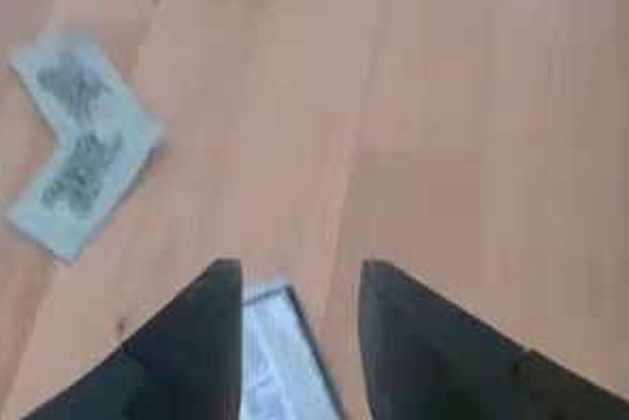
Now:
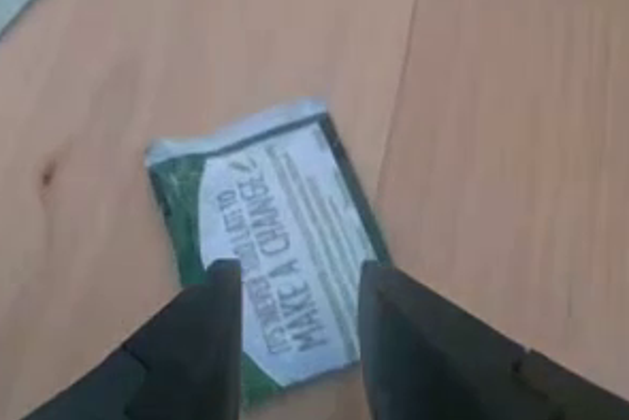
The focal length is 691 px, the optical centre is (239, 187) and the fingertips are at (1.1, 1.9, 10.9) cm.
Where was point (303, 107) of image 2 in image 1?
[277, 281]
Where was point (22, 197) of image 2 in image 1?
[106, 340]
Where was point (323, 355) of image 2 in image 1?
out of view
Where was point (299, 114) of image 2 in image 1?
[274, 286]
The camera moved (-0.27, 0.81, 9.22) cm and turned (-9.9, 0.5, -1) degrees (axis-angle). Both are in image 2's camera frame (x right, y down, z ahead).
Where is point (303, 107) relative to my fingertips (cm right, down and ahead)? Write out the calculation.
In image 1: (277, 281)
Lens distortion: small
Without the rotation = (277, 281) rotated by (9.9, -0.5, 1) degrees = (270, 162)
Parallax in y = 162 - 107 = 55 px
Pixels from centre = 162 - 187 = -25 px
Depth = (focal length * move down - pixels from centre * move ahead) / parallax = (691 * 0.81 - (-25) * 9.22) / 55 = (559.71 - (-230.5)) / 55 = 790.21 / 55 = 14.4 cm
Right of the camera = (x - centre x) * depth / focal length = (303 - 239) * 14.4 / 691 = 1.3 cm
Down from the camera = (y - centre y) * depth / focal length = (107 - 187) * 14.4 / 691 = -1.7 cm
Offset = (right, down, depth) - fingertips = (1.3, -1.7, 14.4) - (1.1, 1.9, 10.9) = (0.2, -3.6, 3.5) cm
Between the fingers? no
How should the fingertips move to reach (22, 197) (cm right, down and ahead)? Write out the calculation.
In image 1: (106, 340)
Lens distortion: small
Without the rotation = (106, 340) rotated by (9.9, -0.5, 1) degrees = (101, 216)
Parallax in x = 101 - 22 = 79 px
Pixels from centre = 101 - 239 = -138 px
Depth = (focal length * move right - pixels from centre * move ahead) / parallax = (691 * (-0.27) - (-138) * 9.22) / 79 = (-186.57 - (-1272.36)) / 79 = 1085.79 / 79 = 13.7 cm
Right of the camera = (x - centre x) * depth / focal length = (22 - 239) * 13.7 / 691 = -4.3 cm
Down from the camera = (y - centre y) * depth / focal length = (197 - 187) * 13.7 / 691 = 0.2 cm
Offset = (right, down, depth) - fingertips = (-4.3, 0.2, 13.7) - (1.1, 1.9, 10.9) = (-5.4, -1.7, 2.8) cm
Between the fingers? no
